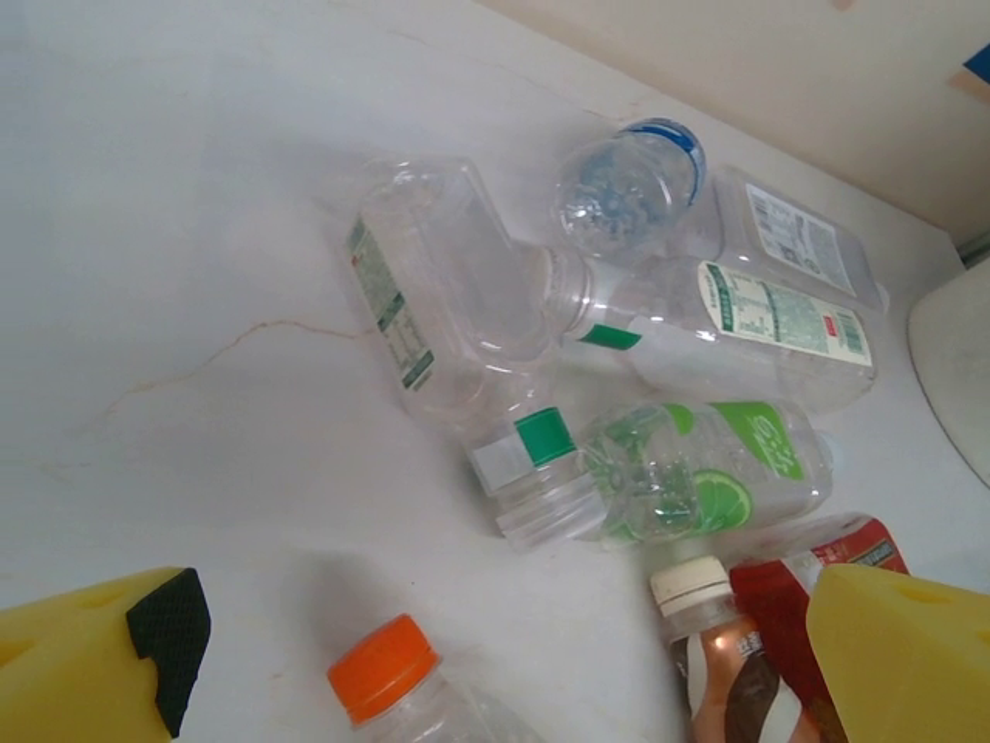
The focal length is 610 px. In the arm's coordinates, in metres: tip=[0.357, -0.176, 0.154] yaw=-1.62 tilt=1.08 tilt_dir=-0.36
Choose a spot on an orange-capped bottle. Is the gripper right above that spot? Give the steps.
Orange-capped bottle: at (387, 678)
Where the gripper would land: (299, 671)
Error right in the image ≈ 0.016 m
Error up in the image ≈ -0.004 m
Image right, in the arm's axes = (cos(yaw), sin(yaw)) = (cos(-1.62), sin(-1.62)) = (-0.049, -0.999)
Image up, in the arm's axes = (-sin(yaw), cos(yaw)) = (0.999, -0.049)
Move = error right × image right + error up × image up = 0.016 × (-0.049, -0.999) + (-0.004) × (0.999, -0.049) = (-0.005, -0.016) m
Target = tip + move = (0.357, -0.176) + (-0.005, -0.016) = (0.352, -0.192) m
Length of the move = √((-0.005)² + (-0.016)²) = 0.017 m
Lined up (within 0.02 m)? 0.017 < 0.02, so yes
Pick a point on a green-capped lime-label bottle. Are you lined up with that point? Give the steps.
Green-capped lime-label bottle: at (681, 472)
Where the gripper would land: (299, 671)
Error right in the image ≈ 0.122 m
Error up in the image ≈ 0.071 m
Image right, in the arm's axes = (cos(yaw), sin(yaw)) = (cos(-1.62), sin(-1.62)) = (-0.049, -0.999)
Image up, in the arm's axes = (-sin(yaw), cos(yaw)) = (0.999, -0.049)
Move = error right × image right + error up × image up = 0.122 × (-0.049, -0.999) + 0.071 × (0.999, -0.049) = (0.065, -0.125) m
Target = tip + move = (0.357, -0.176) + (0.065, -0.125) = (0.422, -0.301) m
Length of the move = √(0.065² + (-0.125)²) = 0.141 m
Lined up (within 0.02 m)? 0.141 ≥ 0.02, so no
